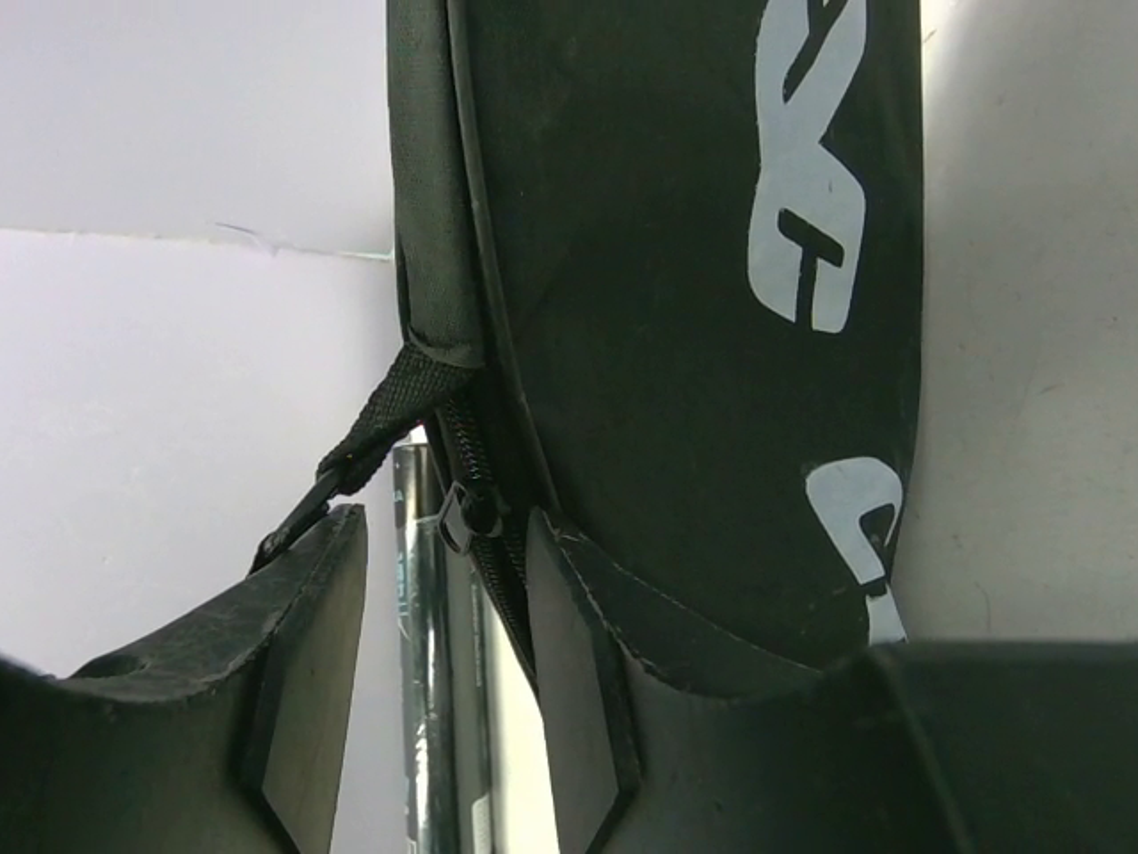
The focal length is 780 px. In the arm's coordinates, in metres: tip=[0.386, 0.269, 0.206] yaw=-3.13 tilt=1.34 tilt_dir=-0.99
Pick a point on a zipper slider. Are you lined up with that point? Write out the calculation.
Zipper slider: at (473, 507)
Going straight down, the gripper lands at: (633, 517)
Gap right in the picture: about 0.007 m, after correcting for the viewing angle (in raw pixels, the point is left of the landing spot)
Gap up in the picture: about 0.002 m
Picture right, in the arm's axes = (cos(yaw), sin(yaw)) = (cos(-3.13), sin(-3.13)) = (-1.000, -0.012)
Picture up, in the arm's axes = (-sin(yaw), cos(yaw)) = (0.012, -1.000)
Move = gap right * picture right + gap up * picture up = 0.007 * (-1.000, -0.012) + 0.002 * (0.012, -1.000) = (-0.007, -0.002) m
New position = tip + move = (0.386, 0.269) + (-0.007, -0.002) = (0.379, 0.267) m
Distance to move = sqrt((-0.007)^2 + (-0.002)^2) = 0.007 m
Lined up (within 0.02 m)? 0.007 < 0.02, so yes
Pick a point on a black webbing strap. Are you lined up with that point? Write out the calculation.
Black webbing strap: at (420, 383)
Going straight down, the gripper lands at: (633, 517)
Gap right in the picture: about 0.013 m, after correcting for the viewing angle (in raw pixels, the point is left of the landing spot)
Gap up in the picture: about 0.024 m
Picture right, in the arm's axes = (cos(yaw), sin(yaw)) = (cos(-3.13), sin(-3.13)) = (-1.000, -0.012)
Picture up, in the arm's axes = (-sin(yaw), cos(yaw)) = (0.012, -1.000)
Move = gap right * picture right + gap up * picture up = 0.013 * (-1.000, -0.012) + 0.024 * (0.012, -1.000) = (-0.013, -0.024) m
New position = tip + move = (0.386, 0.269) + (-0.013, -0.024) = (0.373, 0.245) m
Distance to move = sqrt((-0.013)^2 + (-0.024)^2) = 0.027 m
Lined up (within 0.02 m)? 0.027 >= 0.02, so no
